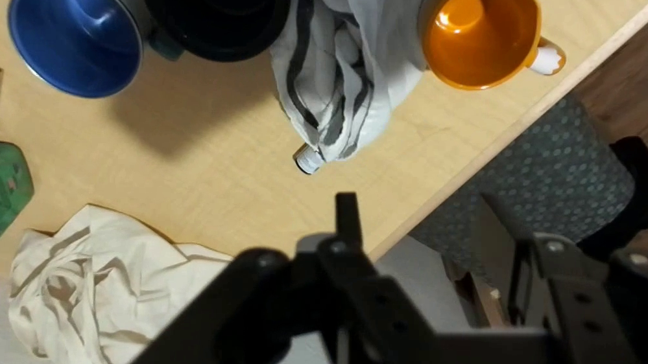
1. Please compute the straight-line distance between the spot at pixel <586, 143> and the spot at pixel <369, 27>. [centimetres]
72.7 cm.
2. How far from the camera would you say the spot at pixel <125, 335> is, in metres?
0.550 m.
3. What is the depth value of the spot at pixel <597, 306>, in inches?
3.7 in.
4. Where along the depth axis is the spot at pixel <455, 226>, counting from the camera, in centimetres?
97.8 cm.
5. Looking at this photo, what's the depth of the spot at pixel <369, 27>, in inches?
12.6 in.
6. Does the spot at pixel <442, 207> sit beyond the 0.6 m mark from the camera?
Yep.
